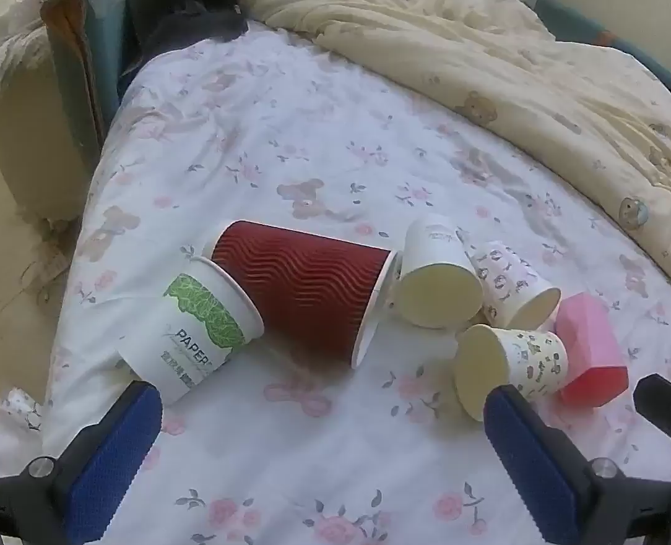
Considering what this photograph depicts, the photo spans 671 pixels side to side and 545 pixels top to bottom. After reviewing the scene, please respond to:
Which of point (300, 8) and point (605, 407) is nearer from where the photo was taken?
point (605, 407)

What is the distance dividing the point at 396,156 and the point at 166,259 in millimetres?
313

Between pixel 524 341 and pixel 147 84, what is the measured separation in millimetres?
566

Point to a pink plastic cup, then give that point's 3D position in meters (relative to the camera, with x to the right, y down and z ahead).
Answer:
[592,354], at (0.210, 0.065, 0.254)

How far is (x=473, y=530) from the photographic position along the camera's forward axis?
202 millimetres

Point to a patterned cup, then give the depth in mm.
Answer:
(518,283), 279 mm

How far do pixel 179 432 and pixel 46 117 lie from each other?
0.724m

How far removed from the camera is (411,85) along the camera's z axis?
0.591 metres

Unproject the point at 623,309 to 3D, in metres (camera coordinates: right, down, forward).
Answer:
(0.335, 0.042, 0.350)

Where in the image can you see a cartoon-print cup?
(512, 366)

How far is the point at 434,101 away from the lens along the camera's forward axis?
22.98 inches

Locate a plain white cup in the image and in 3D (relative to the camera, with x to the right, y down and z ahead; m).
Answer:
(434, 276), at (0.073, 0.003, 0.276)

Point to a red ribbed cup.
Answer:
[307,295]

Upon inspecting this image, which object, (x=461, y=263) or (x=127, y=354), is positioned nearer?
(x=127, y=354)

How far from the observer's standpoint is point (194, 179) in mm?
367

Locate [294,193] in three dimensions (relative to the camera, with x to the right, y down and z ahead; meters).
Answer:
(-0.043, -0.083, 0.390)

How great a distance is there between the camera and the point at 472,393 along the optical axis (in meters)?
0.263

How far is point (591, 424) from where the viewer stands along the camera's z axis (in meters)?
0.262

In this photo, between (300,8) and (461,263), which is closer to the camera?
(461,263)

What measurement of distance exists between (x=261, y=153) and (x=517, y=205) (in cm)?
32.5

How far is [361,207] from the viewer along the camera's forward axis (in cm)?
39.5

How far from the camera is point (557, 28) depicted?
1050 millimetres
